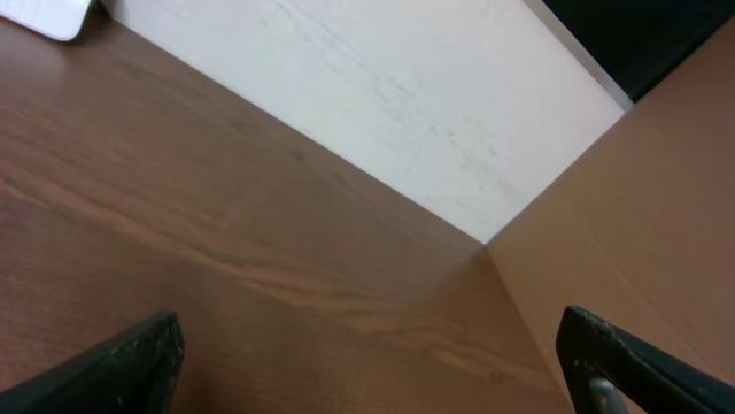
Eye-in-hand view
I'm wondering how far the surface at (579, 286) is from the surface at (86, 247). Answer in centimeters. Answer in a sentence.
My estimate is 61.2 centimetres.
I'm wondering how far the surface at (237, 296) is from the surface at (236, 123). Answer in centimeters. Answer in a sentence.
My estimate is 26.5 centimetres.
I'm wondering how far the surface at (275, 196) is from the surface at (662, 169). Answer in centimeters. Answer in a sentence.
My estimate is 55.7 centimetres.
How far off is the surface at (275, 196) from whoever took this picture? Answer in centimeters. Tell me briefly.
42.0 centimetres or so.
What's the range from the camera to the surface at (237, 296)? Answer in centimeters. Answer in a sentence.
Its depth is about 29.1 centimetres.
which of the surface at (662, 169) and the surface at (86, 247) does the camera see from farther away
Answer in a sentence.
The surface at (662, 169) is the farther one.
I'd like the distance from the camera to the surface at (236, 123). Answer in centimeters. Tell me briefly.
Looks like 47.8 centimetres.
